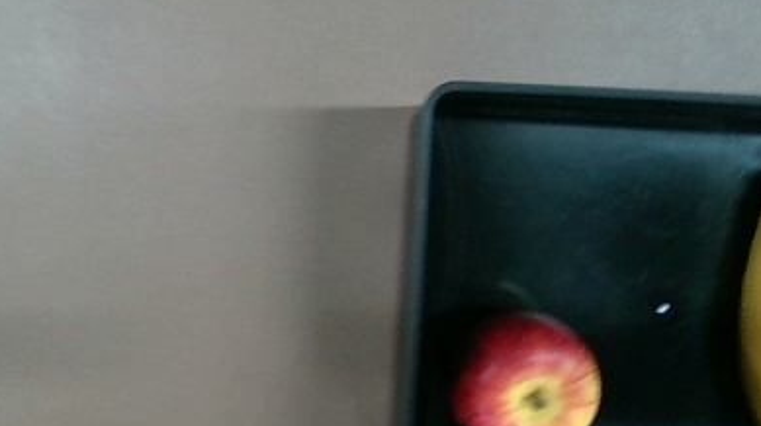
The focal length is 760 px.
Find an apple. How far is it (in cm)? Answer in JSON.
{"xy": [527, 391], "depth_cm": 37.4}
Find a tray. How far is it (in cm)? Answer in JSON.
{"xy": [591, 206], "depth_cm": 42.7}
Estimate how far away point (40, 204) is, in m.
0.427
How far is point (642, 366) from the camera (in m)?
0.443
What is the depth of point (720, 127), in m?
0.415
